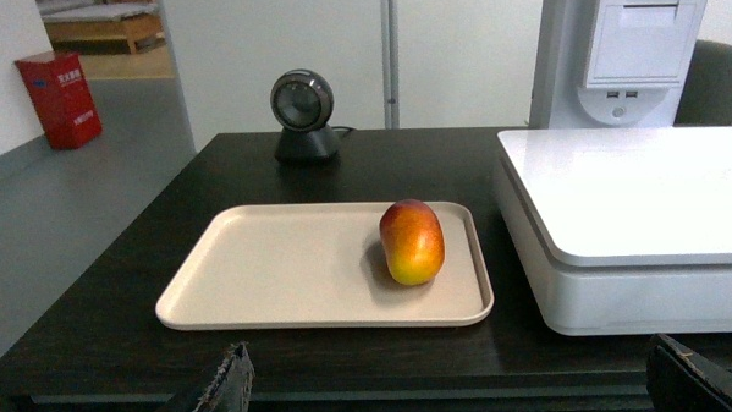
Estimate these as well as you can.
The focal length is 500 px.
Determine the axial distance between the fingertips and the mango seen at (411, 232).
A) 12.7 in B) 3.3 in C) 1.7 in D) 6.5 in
A)
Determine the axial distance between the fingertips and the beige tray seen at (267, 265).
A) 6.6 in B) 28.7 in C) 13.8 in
C)
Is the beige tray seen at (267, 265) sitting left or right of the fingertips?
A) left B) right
A)
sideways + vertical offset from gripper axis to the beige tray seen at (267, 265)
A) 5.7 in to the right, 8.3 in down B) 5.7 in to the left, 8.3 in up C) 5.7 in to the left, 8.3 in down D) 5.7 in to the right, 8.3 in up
C)
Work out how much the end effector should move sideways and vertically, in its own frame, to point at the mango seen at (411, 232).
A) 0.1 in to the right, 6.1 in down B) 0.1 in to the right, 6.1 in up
A)
